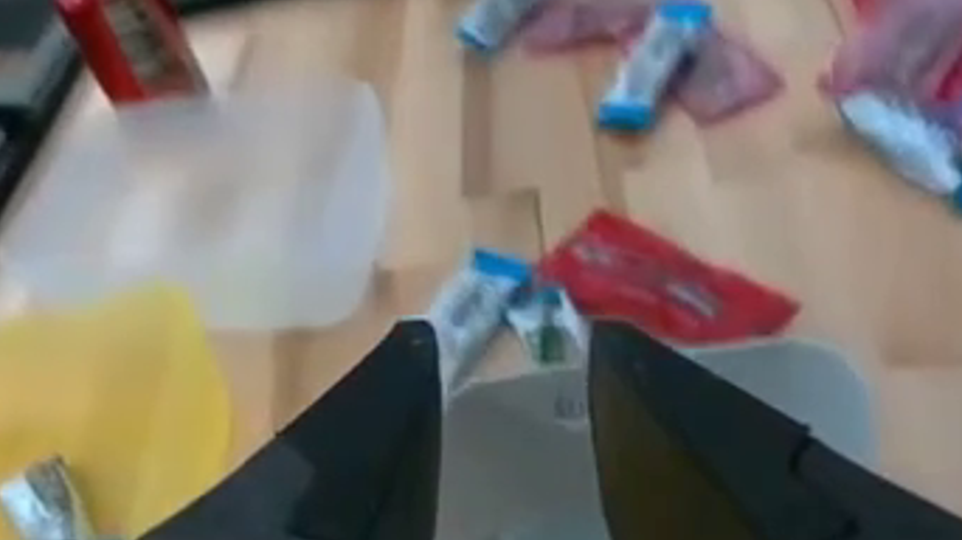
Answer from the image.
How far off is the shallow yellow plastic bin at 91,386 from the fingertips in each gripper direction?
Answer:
17.8 centimetres left, 18.3 centimetres down and 29.0 centimetres forward
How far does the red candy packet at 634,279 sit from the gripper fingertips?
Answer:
32.0 centimetres
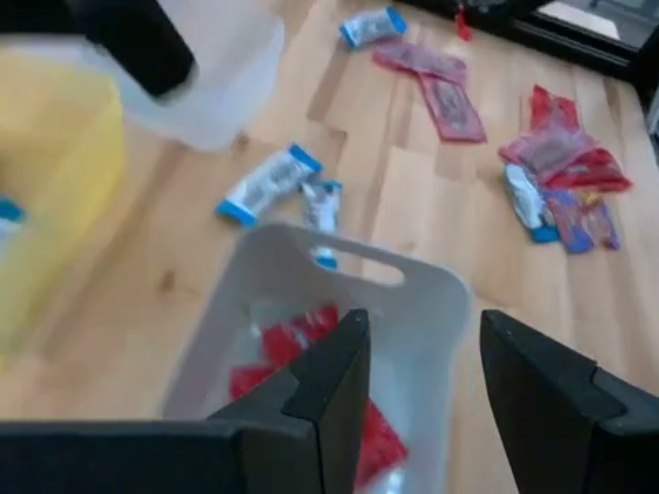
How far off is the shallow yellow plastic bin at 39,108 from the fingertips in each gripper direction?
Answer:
26.1 centimetres left, 4.4 centimetres up and 23.7 centimetres forward
